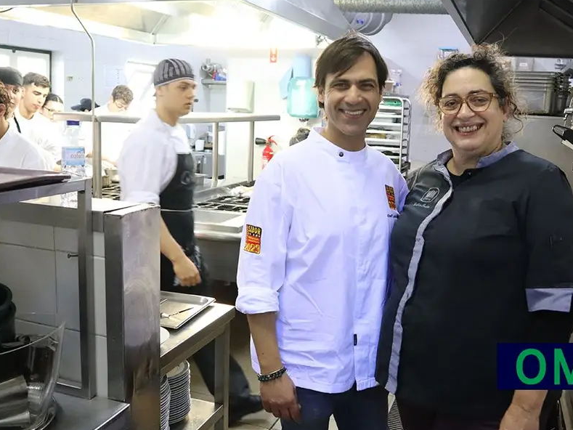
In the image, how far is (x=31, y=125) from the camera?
13.8ft

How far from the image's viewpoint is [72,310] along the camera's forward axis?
56.0 inches

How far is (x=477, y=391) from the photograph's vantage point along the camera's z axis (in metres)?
1.27

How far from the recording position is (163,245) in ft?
7.93

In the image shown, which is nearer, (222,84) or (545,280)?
(545,280)

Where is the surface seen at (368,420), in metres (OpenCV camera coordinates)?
(0.20, 0.50, 1.47)

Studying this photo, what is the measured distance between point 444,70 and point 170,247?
4.65ft

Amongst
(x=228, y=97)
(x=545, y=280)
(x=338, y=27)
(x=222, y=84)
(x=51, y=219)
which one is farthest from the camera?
(x=222, y=84)

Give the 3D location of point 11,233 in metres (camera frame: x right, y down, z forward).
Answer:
(-0.65, 0.04, 1.46)

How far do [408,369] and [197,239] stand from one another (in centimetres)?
186

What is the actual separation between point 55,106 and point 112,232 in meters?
3.98

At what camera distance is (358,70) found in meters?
1.36

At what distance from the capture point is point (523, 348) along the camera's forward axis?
1218 millimetres

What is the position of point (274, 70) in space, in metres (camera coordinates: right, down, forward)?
(-0.10, -1.25, 5.18)

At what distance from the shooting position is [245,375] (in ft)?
9.84

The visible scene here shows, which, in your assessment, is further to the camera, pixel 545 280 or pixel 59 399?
pixel 59 399

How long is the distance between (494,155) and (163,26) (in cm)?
254

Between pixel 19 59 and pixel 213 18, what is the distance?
3795mm

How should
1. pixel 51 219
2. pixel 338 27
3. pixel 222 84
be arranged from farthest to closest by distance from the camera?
pixel 222 84, pixel 338 27, pixel 51 219

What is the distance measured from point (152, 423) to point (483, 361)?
82cm

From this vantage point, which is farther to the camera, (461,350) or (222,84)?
(222,84)

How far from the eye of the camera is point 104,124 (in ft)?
15.7

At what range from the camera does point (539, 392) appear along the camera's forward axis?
1212 millimetres
